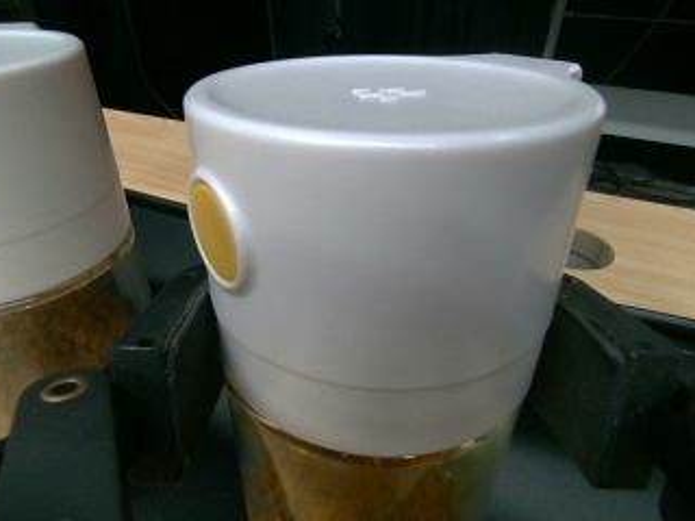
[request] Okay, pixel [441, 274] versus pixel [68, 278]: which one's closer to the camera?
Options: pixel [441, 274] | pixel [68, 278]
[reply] pixel [441, 274]
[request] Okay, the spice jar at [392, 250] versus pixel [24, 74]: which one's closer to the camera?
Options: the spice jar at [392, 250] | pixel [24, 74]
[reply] the spice jar at [392, 250]
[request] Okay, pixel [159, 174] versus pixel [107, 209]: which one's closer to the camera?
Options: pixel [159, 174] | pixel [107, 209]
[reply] pixel [107, 209]
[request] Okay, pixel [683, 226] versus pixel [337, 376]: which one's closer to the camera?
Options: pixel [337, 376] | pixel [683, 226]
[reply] pixel [337, 376]
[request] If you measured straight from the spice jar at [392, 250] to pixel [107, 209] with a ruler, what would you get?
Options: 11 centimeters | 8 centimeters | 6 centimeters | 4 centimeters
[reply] 8 centimeters
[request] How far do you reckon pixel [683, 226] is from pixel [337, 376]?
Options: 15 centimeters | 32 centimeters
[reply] 32 centimeters
